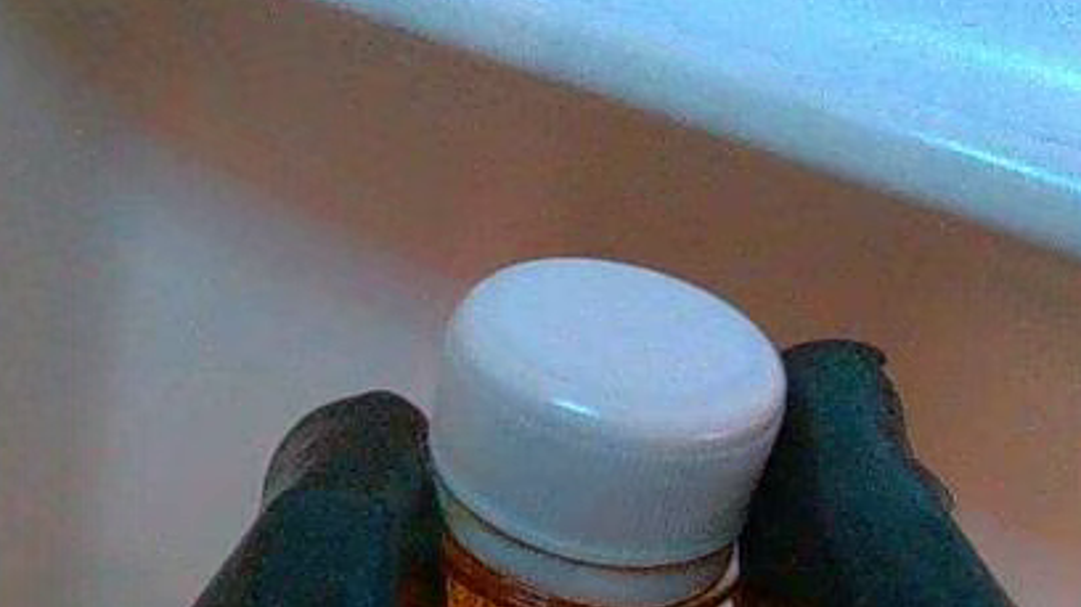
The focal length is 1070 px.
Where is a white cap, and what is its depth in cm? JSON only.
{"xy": [610, 398], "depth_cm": 7.7}
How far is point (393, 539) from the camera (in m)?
0.073
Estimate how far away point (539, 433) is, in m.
0.077
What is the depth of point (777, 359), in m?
0.087
